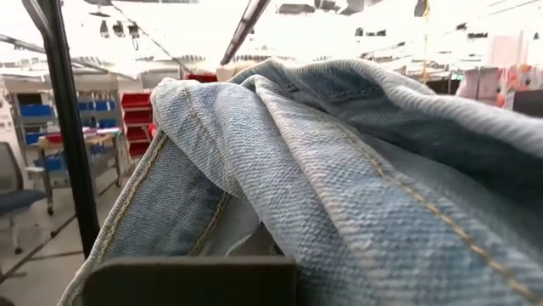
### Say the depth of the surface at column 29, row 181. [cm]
342.8 centimetres.

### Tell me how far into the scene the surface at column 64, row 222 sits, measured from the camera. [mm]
3536 millimetres.

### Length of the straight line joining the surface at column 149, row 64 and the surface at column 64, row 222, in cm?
303.8 centimetres.

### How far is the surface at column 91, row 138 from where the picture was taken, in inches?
158.6 inches.

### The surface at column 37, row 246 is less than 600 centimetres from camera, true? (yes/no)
Yes.

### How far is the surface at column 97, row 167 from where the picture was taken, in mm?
4434 millimetres.

